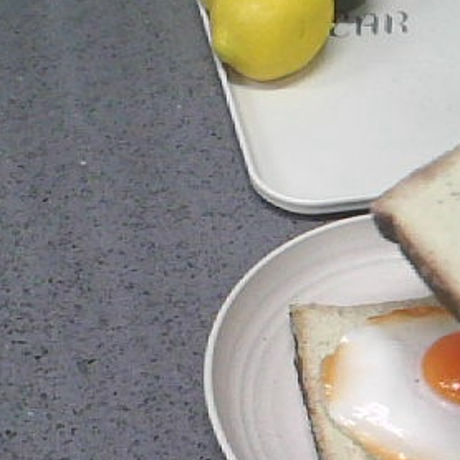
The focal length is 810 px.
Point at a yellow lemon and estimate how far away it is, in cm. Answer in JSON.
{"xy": [267, 33], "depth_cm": 47.4}
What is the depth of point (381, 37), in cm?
55.6
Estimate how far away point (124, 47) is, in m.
0.53
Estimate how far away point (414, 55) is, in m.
0.55
